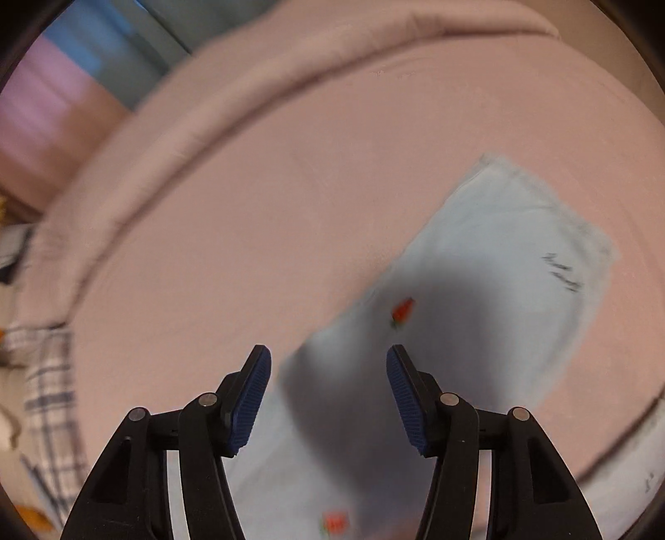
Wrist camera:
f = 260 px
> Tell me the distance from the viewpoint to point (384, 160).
Looks like 8.0 in.
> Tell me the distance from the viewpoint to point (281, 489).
Looks like 5.8 in.
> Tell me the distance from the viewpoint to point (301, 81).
Looks like 11.2 in.
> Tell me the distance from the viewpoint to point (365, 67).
Looks like 10.4 in.
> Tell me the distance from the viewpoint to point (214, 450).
Looks like 2.1 in.
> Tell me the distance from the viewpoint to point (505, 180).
Looks like 6.2 in.
